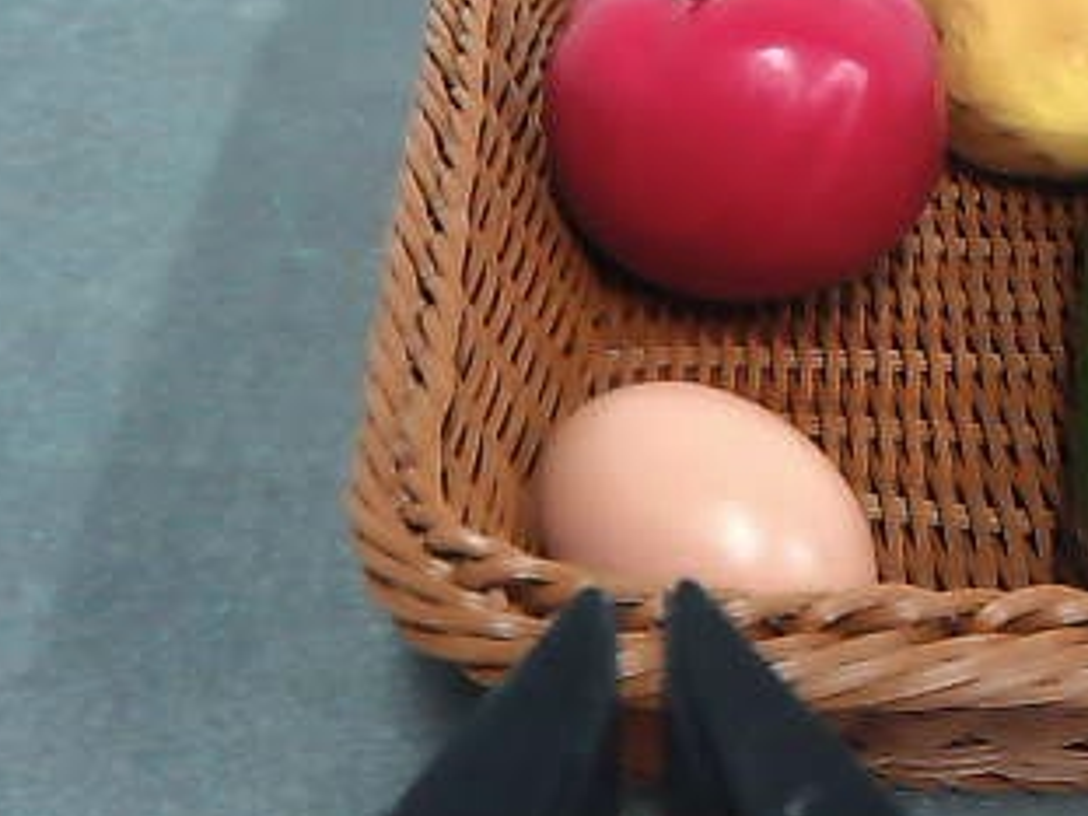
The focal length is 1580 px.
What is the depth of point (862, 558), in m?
0.240
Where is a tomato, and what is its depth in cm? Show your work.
Location: (743, 110)
Endpoints: (563, 32), (929, 189)
Apparent span = √((929 - 563)² + (189 - 32)²) = 398 px
Actual span ≈ 8.2 cm
Depth = focal length × actual span / apparent span = 1580 × 8.2 / 398 = 32.6 cm
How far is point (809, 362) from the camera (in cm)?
32.7
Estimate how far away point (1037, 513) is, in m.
0.290
